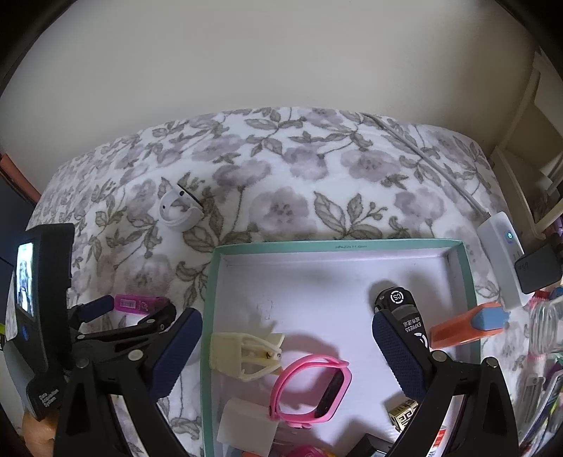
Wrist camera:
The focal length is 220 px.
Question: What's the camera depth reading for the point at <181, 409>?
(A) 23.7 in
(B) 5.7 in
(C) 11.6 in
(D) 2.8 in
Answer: B

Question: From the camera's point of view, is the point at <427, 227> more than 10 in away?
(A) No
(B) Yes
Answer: A

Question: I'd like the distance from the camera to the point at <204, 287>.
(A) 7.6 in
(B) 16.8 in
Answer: A

